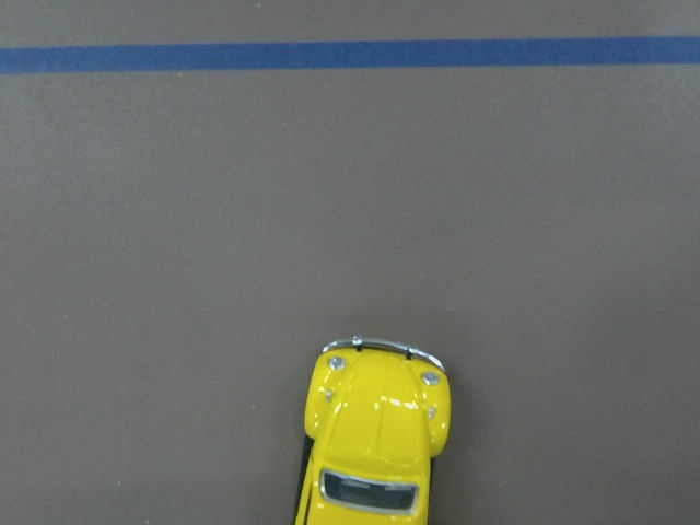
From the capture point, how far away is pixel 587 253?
0.610 feet

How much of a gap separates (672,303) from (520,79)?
9.9cm

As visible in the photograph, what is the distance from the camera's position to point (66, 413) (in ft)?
0.620

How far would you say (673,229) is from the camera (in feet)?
0.608

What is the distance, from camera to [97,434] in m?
0.189

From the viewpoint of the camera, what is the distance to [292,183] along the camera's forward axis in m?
0.188

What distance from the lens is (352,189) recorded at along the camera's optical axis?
7.37 inches

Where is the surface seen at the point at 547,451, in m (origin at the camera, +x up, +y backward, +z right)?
(-0.068, -0.186, 0.072)

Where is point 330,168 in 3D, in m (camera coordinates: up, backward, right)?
(0.035, -0.187, -0.007)

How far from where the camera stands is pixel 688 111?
18.5 centimetres

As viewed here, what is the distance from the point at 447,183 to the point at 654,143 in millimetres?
77

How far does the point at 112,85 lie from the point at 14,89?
0.123 ft

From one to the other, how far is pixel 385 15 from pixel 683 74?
11.1 cm

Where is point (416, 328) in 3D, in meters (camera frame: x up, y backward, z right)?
(-0.024, -0.187, 0.024)

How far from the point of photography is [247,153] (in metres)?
0.188

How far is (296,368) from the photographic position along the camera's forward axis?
18.7cm

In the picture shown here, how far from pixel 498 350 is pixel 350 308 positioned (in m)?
0.056
